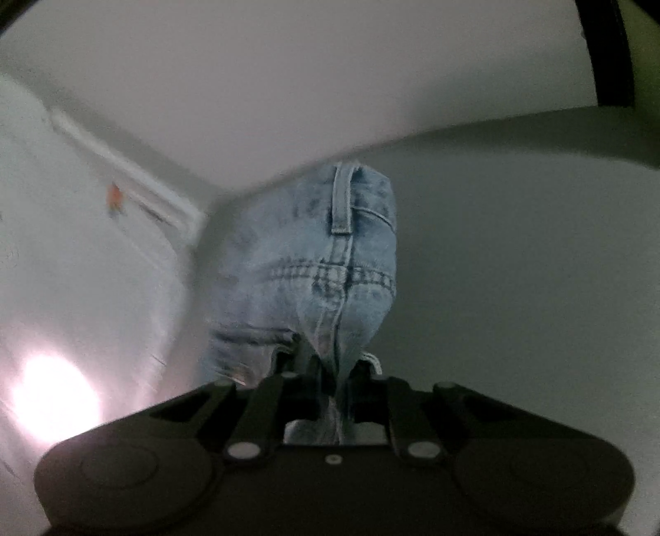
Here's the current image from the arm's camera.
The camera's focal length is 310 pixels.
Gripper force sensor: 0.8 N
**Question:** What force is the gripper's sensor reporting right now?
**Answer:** It reads 0.8 N

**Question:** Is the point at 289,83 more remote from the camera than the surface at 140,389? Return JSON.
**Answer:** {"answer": false}

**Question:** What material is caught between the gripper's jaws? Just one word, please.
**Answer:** Denim

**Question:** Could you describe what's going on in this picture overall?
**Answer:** A dark two-sided gripper reaches in from the bottom of the view, with a bunched piece of blue denim between its jaws. Behind it are plain pale and grey surfaces, and a bright glare shines at the lower left.

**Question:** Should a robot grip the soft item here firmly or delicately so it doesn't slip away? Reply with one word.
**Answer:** Firmly

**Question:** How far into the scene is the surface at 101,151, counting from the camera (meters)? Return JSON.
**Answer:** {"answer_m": 0.390}

